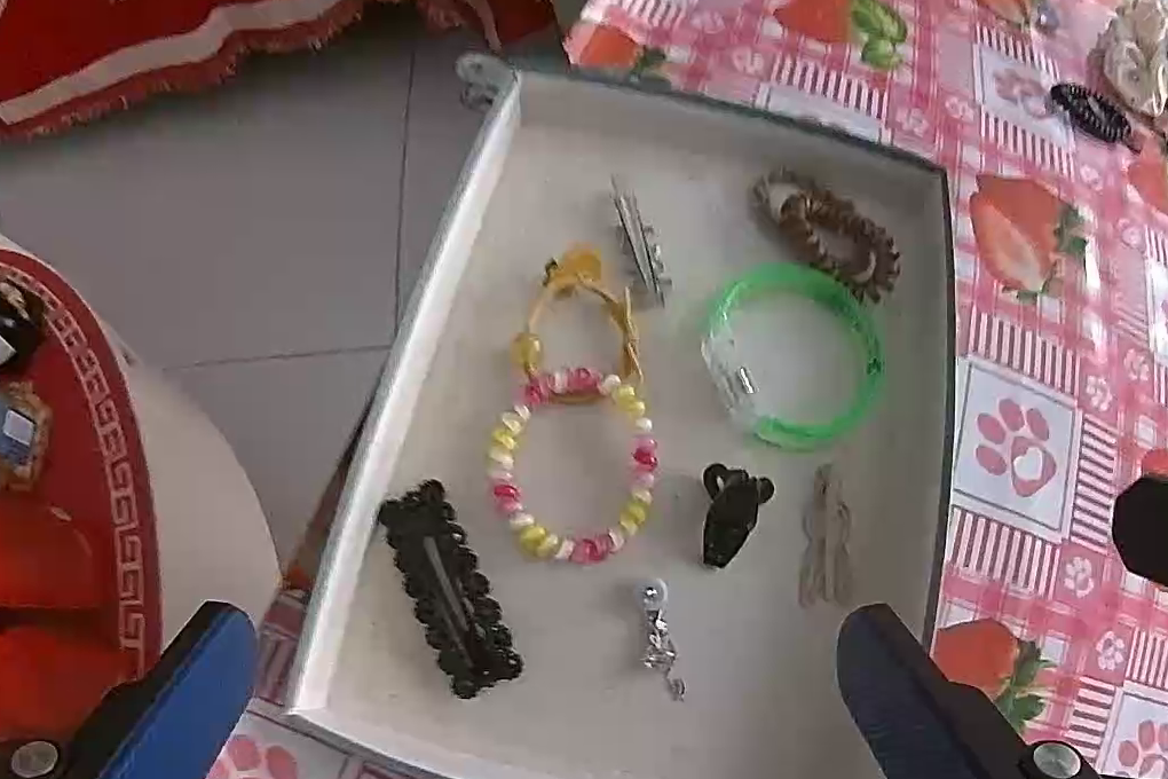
Tell me which way the white tray at (765, 763) should move sideways to be centred in the frame.
Left
If the robot picked up the black scalloped clip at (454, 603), would it need to carry it left or right to reach the white tray at (765, 763)?
Right
Toward the black scalloped clip in the image: is the white tray at (765, 763) moved up or down?
Up
